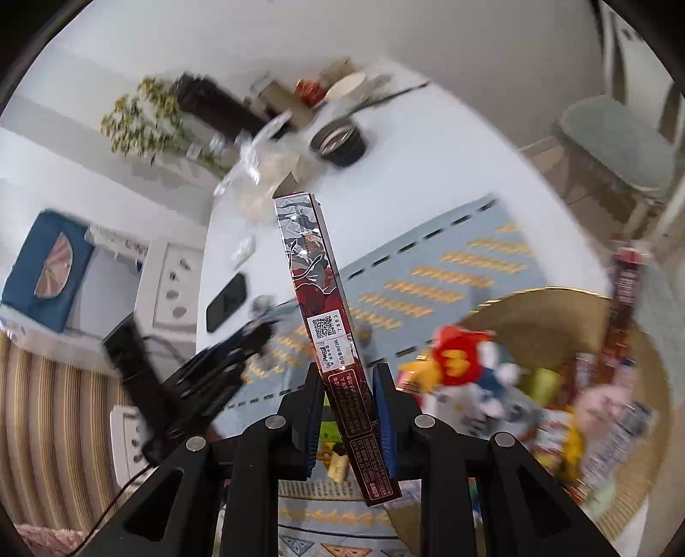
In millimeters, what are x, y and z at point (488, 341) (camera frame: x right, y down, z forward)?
(110, 29, 180)

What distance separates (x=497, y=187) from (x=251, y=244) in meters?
0.481

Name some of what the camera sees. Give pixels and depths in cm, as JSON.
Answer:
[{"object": "long red box", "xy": [330, 326], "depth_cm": 11.3}]

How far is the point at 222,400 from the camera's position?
175 mm

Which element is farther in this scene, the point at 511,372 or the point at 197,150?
the point at 197,150

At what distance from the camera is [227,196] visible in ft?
2.517

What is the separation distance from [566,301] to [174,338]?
31.55 inches

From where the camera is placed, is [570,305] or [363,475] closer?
[363,475]

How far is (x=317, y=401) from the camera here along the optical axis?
0.307ft

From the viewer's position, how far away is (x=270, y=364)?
41.3 centimetres

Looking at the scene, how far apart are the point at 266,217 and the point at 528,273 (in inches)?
18.17

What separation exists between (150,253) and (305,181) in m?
0.564

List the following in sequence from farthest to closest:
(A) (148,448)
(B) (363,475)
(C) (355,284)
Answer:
(C) (355,284), (A) (148,448), (B) (363,475)

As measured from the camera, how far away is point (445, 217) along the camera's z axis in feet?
1.008

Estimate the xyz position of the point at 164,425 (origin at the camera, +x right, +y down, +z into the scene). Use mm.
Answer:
(-138, 93, 150)

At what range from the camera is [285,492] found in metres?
0.325

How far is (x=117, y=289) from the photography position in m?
0.881

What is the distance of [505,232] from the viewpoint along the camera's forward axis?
0.841 ft
